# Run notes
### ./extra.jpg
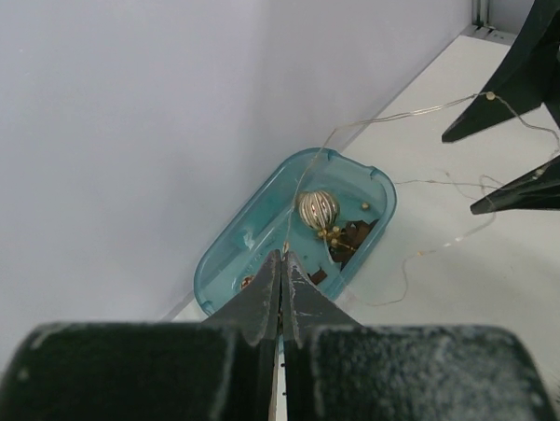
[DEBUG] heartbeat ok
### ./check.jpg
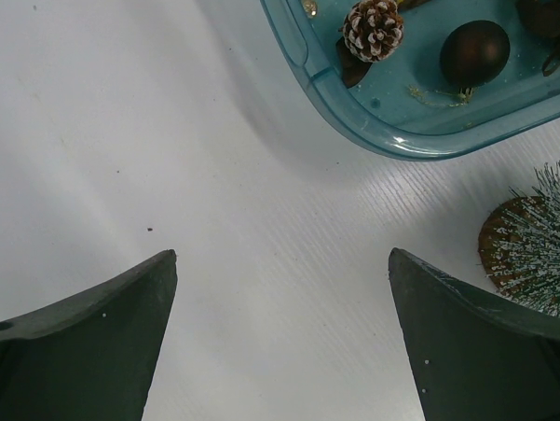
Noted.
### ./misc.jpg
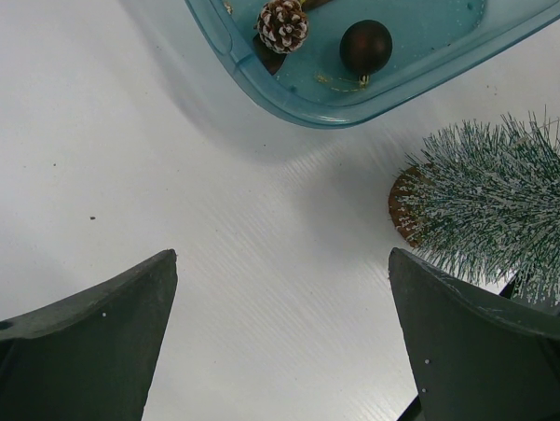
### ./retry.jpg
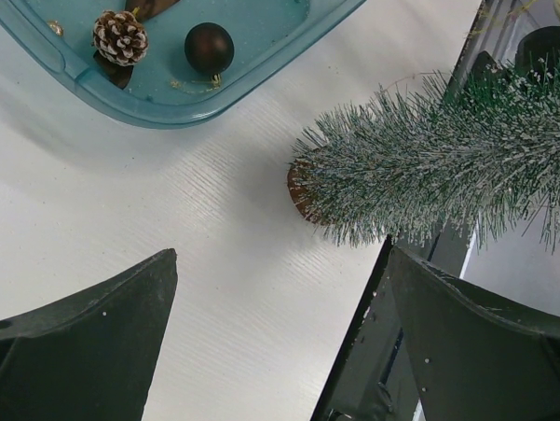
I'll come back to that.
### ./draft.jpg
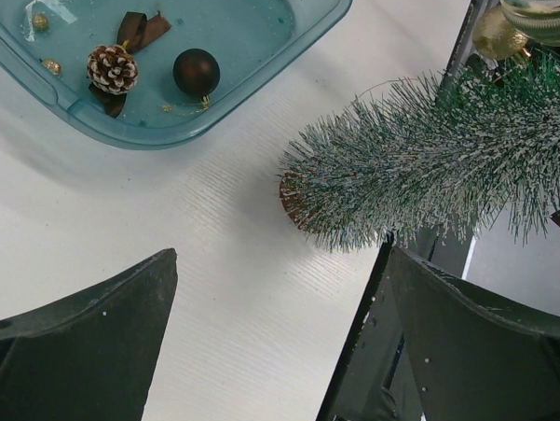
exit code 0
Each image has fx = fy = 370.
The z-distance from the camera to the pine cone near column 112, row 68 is 0.333 meters.
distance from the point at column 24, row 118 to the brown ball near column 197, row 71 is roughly 0.160 meters
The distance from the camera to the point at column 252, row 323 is 0.367 meters.
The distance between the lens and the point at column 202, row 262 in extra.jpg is 0.674 meters.
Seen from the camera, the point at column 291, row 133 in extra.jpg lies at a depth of 0.692 meters.
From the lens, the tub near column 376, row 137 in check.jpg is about 0.212 meters away.
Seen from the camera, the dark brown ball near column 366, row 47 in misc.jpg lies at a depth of 0.318 meters.
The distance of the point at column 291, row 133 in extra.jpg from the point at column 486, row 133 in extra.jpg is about 0.362 meters.
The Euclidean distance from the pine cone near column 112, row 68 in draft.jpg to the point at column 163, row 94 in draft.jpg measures 0.061 meters.
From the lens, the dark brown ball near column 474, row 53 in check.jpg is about 0.259 meters away.
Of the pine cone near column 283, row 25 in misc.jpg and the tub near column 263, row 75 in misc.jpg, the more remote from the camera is the pine cone.
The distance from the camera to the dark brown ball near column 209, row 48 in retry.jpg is 0.341 meters.
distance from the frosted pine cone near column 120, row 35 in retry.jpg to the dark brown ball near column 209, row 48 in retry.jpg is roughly 0.076 meters
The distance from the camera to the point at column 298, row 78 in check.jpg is 0.220 meters.
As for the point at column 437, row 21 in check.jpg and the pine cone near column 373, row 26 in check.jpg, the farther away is the point at column 437, row 21 in check.jpg.
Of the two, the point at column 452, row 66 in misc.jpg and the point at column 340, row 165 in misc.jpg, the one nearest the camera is the point at column 452, row 66 in misc.jpg.
